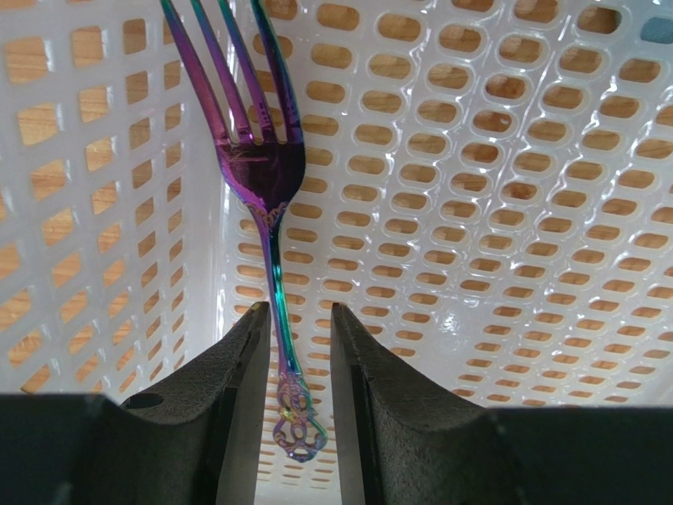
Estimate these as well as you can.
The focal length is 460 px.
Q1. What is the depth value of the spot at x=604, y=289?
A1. roughly 0.17 meters

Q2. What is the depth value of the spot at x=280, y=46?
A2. roughly 0.12 meters

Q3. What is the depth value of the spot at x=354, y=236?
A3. roughly 0.16 meters

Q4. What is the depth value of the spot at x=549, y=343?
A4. roughly 0.19 meters

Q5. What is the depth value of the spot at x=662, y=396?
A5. roughly 0.20 meters

